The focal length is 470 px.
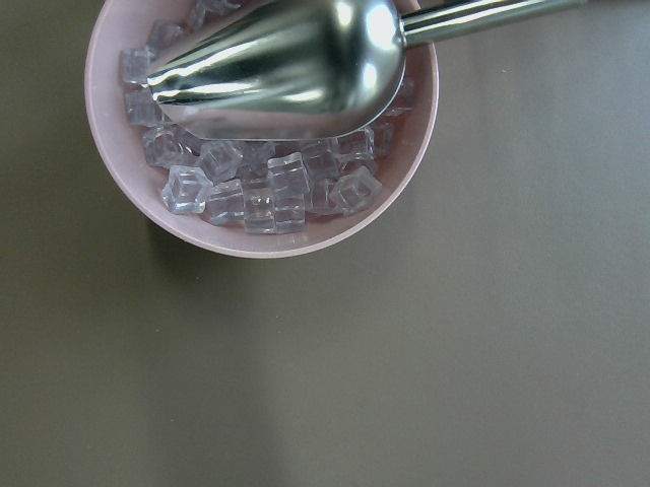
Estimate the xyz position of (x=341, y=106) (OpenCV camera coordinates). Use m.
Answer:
(0.009, -0.076, 0.264)

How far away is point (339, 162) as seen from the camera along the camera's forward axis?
0.970ft

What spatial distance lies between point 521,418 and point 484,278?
11.1 centimetres

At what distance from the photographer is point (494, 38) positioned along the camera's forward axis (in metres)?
0.365

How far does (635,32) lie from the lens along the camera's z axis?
369mm

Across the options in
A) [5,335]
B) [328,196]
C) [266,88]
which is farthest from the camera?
[5,335]

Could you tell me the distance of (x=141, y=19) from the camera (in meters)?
0.287

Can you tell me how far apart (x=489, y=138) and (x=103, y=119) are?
0.271 metres

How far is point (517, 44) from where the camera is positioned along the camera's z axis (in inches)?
14.40

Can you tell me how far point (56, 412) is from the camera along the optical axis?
350 mm

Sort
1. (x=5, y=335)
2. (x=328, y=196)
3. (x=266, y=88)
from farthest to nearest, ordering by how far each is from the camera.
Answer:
(x=5, y=335)
(x=328, y=196)
(x=266, y=88)

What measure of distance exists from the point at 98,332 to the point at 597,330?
38.1cm

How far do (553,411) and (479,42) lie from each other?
0.292 m

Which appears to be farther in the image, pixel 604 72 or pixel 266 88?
pixel 604 72

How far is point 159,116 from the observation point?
293 mm

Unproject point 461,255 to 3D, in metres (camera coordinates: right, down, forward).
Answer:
(0.104, 0.010, 0.361)

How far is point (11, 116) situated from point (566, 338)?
456 millimetres

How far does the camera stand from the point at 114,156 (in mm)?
268

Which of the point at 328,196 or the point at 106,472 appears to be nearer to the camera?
the point at 328,196

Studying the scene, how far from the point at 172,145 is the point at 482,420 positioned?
301 millimetres

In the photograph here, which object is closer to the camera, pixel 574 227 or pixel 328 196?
pixel 328 196

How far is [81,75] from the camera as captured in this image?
0.355 meters

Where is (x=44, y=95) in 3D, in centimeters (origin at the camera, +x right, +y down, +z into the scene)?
(-21.3, -11.1, 35.4)
